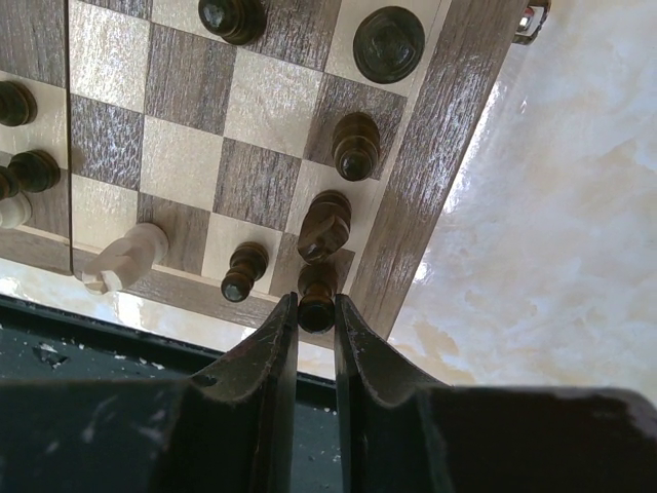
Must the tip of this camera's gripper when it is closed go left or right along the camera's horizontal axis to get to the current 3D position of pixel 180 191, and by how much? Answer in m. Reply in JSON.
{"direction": "left", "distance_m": 0.055}

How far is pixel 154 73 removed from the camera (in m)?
0.139

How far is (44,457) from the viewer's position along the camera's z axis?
0.098ft

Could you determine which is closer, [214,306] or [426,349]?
[214,306]

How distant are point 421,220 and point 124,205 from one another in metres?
0.119

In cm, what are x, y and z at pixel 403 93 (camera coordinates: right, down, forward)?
(2.6, -5.3, 13.7)

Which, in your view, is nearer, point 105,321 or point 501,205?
point 501,205

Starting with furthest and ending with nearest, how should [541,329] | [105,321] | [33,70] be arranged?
[105,321], [541,329], [33,70]

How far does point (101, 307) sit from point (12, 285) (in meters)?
0.050

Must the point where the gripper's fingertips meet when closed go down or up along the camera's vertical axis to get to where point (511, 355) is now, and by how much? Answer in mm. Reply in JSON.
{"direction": "down", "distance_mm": 35}

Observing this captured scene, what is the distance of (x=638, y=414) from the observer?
0.107 feet

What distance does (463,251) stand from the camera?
0.611ft

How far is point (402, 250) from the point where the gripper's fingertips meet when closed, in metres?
0.041

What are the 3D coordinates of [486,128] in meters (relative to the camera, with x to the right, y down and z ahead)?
(0.064, -0.049, 0.162)

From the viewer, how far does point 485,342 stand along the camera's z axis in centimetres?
20.7

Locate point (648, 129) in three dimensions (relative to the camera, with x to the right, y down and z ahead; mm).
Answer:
(127, -47, 157)

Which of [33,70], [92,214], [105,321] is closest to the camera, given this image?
[33,70]

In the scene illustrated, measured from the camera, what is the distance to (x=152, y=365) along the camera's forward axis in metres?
0.232

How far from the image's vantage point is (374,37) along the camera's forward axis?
0.278 ft

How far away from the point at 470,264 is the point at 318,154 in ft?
0.301

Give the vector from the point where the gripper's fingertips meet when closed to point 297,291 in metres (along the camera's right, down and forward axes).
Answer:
(-0.010, -0.002, 0.025)

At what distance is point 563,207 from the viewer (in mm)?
174

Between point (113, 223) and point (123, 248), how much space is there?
27 mm

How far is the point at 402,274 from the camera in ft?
0.546

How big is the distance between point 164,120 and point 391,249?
0.324ft

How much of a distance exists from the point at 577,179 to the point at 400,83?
0.297ft

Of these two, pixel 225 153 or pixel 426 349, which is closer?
pixel 225 153
